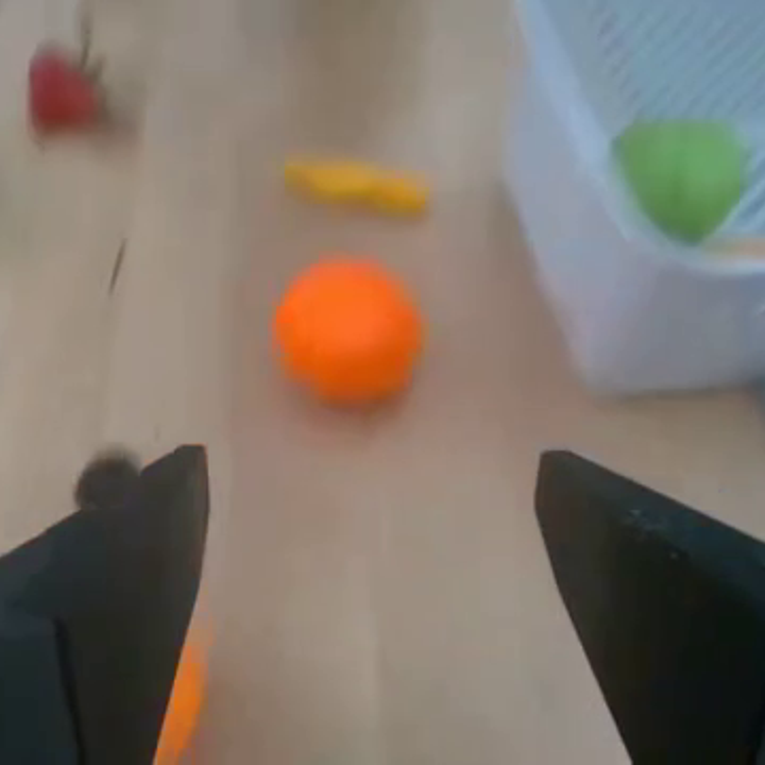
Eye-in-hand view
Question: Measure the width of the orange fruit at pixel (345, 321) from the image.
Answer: I'd say 5 centimetres.

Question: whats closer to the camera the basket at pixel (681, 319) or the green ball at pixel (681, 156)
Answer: It's the basket.

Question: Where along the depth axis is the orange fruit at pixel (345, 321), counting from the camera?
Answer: The camera is 23 centimetres from the orange fruit at pixel (345, 321).

